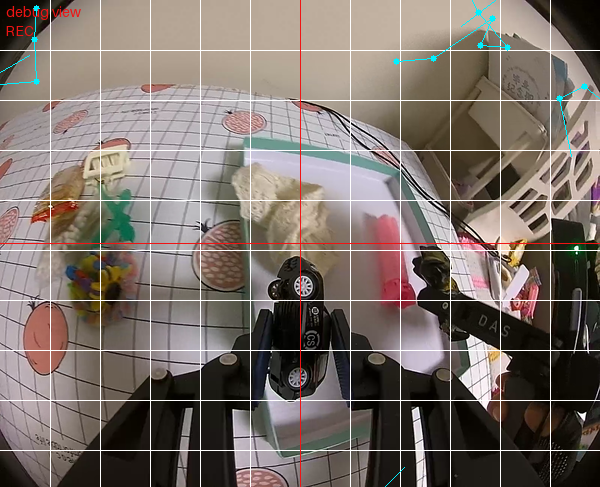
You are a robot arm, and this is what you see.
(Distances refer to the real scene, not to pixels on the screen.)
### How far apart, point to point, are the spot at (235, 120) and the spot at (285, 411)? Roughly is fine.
0.35 m

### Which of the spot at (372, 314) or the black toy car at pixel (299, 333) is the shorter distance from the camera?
the black toy car at pixel (299, 333)

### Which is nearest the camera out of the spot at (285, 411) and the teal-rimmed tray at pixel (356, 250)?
the spot at (285, 411)

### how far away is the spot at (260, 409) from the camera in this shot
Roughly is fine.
0.14 m

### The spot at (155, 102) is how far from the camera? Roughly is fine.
0.25 m

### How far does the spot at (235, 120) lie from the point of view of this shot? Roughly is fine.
0.28 m

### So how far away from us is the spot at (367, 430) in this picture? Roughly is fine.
0.14 m

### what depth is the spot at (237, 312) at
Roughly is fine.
0.17 m

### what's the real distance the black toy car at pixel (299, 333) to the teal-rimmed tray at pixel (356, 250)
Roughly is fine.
0.16 m

